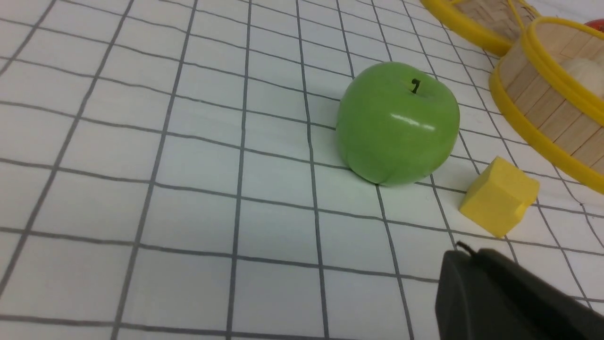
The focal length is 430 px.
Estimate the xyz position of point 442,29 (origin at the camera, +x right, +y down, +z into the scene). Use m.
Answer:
(0.166, -0.176, 0.515)

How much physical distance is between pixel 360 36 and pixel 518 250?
0.830 feet

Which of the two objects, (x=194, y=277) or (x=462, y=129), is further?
(x=462, y=129)

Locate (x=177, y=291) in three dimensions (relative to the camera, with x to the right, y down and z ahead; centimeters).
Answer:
(-5.8, 5.3, 19.6)

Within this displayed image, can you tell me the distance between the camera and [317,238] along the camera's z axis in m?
0.242

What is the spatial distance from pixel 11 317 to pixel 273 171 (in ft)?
0.491

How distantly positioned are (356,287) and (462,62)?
34.0 cm

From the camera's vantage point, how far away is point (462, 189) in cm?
31.9

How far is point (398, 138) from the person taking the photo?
0.824 ft

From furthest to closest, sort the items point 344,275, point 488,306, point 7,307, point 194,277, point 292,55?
point 292,55 > point 344,275 > point 194,277 > point 7,307 > point 488,306

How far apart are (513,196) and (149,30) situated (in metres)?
0.283

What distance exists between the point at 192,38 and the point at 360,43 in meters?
0.169

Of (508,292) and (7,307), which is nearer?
(508,292)

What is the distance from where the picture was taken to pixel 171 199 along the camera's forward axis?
0.228 meters

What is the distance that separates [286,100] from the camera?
1.051 feet

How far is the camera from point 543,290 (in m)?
0.095

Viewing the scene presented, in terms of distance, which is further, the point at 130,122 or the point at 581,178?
the point at 581,178

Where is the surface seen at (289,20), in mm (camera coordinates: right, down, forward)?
(-14, -146, 404)

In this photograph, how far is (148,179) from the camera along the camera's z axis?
0.232 metres

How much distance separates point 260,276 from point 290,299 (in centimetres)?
1.9

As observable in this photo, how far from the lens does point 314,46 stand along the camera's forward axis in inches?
15.23

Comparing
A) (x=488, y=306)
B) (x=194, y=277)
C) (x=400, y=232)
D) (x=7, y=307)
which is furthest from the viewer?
(x=400, y=232)

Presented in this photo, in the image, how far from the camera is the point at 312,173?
0.907ft
